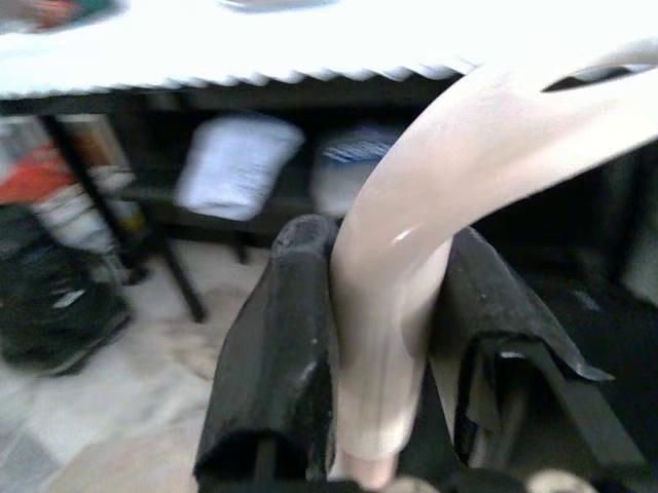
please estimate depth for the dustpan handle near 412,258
6.3 cm.

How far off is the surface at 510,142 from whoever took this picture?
8.1 cm.

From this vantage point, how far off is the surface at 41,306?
98.5 cm.

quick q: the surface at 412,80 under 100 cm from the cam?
Yes.

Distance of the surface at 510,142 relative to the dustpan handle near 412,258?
3.7 cm.

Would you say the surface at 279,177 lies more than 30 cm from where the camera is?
Yes.

